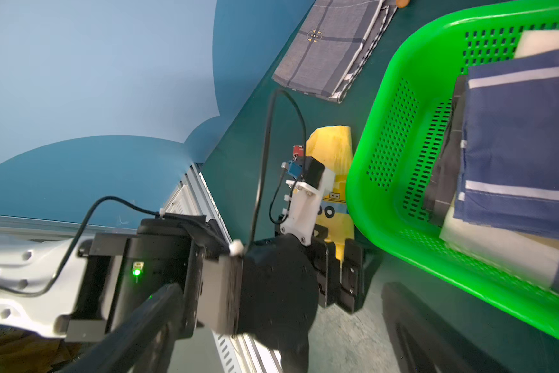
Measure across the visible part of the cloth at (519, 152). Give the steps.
Real size ~ 15.0 cm
Edge pixels: (519, 59), (519, 230)
Size in the image = 230 - 59 = 171 px
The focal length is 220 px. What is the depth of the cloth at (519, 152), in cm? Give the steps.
Distance from the camera = focal length * real size / size in the image = 220 * 15.0 / 171 = 19.3 cm
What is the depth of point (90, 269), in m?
0.157
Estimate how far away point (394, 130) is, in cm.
28.7
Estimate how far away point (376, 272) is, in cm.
30.8
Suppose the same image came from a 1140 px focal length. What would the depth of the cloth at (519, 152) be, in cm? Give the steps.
Distance from the camera = focal length * real size / size in the image = 1140 * 15.0 / 171 = 100.0 cm
